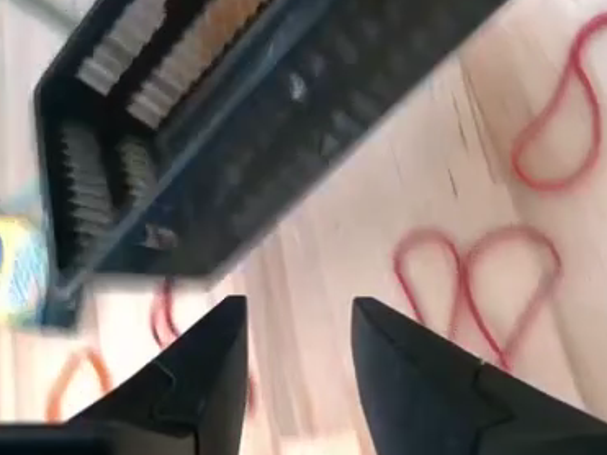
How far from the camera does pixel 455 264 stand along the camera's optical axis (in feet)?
0.788

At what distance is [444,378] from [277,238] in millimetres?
217

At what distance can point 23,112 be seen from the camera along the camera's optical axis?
42.6 cm

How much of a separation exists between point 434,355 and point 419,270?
0.172 metres

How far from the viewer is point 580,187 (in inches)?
8.83

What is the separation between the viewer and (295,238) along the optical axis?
0.280 meters

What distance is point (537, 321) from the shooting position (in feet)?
0.724

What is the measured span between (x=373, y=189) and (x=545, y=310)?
0.093 meters

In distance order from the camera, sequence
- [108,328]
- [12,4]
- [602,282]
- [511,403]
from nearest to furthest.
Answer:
1. [511,403]
2. [602,282]
3. [108,328]
4. [12,4]

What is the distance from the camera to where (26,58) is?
44.0 cm

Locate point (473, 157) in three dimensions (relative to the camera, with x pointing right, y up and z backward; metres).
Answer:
(0.076, 0.031, -0.247)

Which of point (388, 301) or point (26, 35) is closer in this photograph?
point (388, 301)

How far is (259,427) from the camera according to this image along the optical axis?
266 mm

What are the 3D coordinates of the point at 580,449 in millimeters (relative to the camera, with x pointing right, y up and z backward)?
(22, -18, -44)

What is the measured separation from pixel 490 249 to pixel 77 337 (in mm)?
261

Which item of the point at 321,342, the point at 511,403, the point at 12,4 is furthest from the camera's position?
the point at 12,4

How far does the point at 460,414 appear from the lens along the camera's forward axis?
0.063 metres

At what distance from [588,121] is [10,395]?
389 mm

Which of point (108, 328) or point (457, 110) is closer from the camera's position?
point (457, 110)

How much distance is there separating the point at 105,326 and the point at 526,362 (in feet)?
0.798

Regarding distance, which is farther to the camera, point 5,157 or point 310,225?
point 5,157

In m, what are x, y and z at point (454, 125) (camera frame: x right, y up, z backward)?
(0.069, 0.048, -0.254)

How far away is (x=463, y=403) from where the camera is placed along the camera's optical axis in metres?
0.065
